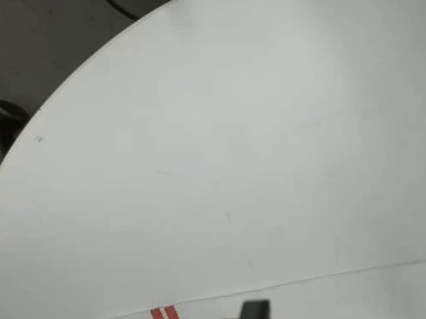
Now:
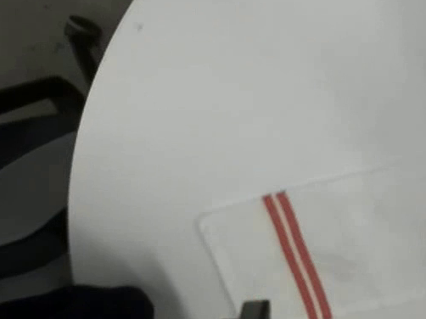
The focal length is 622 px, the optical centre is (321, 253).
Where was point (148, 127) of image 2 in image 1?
[40, 236]
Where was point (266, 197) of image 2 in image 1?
[155, 310]
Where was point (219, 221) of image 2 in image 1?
out of view
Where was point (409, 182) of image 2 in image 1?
[294, 304]
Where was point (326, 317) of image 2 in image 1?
out of view
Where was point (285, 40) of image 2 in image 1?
[179, 165]
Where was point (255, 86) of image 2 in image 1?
[148, 206]
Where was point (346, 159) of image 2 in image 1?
[235, 278]
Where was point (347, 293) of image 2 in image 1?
out of view
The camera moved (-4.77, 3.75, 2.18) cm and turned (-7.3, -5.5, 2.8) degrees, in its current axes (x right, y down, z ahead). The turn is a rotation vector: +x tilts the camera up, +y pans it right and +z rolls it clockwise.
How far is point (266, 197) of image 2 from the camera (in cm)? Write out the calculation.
Same point in image 1: (155, 310)
Lens distortion: small
With the camera's turn undone = (155, 310) rotated by (7.3, 5.5, -2.8) degrees = (219, 237)
Parallax in x = 219 - 266 = -47 px
Pixels from centre = 219 - 321 = -102 px
Depth = (focal length × move right - pixels from centre × move ahead) / parallax = (622 × (-4.77) - (-102) × 2.18) / (-47) = (-2966.94 - (-222.36)) / (-47) = -2744.58 / (-47) = 58.4 cm
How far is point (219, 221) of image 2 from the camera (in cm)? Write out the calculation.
Same point in image 1: out of view, so can't triangulate
Depth by eye ≈ 60.9 cm
